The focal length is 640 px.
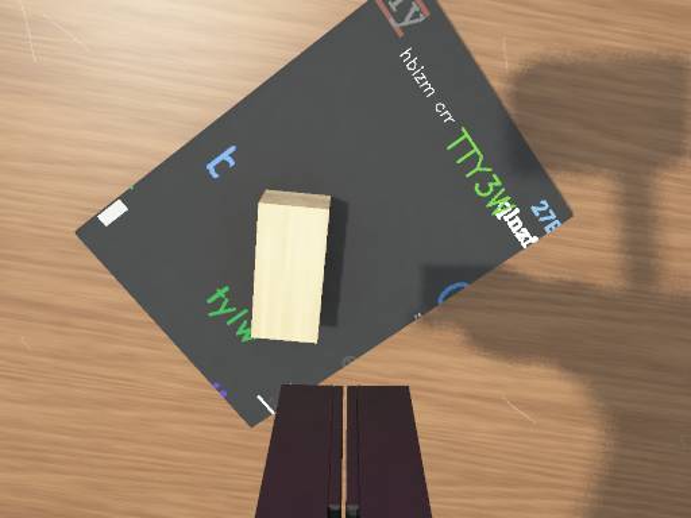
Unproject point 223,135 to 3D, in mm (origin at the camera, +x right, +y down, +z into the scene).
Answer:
(-48, -49, 252)

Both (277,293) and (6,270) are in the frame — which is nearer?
(277,293)

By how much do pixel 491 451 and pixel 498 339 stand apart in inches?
2.36

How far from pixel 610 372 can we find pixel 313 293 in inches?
5.86

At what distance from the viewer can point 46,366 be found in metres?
0.295

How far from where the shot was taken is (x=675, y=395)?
29.9 centimetres

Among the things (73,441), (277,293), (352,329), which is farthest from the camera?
(73,441)

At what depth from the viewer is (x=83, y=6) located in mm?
246

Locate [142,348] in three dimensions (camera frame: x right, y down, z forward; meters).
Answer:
(-0.093, 0.041, 0.292)

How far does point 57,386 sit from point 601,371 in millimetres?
254

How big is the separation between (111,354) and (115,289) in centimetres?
3.2

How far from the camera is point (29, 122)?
0.260 m

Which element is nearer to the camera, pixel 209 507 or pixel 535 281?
pixel 535 281

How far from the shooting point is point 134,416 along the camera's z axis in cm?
30.4

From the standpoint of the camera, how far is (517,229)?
0.264m

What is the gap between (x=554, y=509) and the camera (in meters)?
0.320

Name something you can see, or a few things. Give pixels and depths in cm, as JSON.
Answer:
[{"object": "block", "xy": [289, 265], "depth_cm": 24.5}, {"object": "book", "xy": [385, 176], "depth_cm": 25.7}]

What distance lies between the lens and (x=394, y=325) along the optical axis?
0.278 meters
